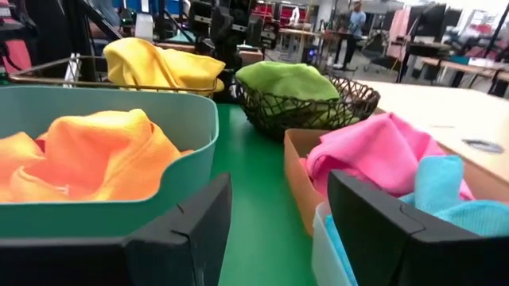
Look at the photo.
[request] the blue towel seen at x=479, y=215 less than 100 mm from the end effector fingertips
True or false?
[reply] False
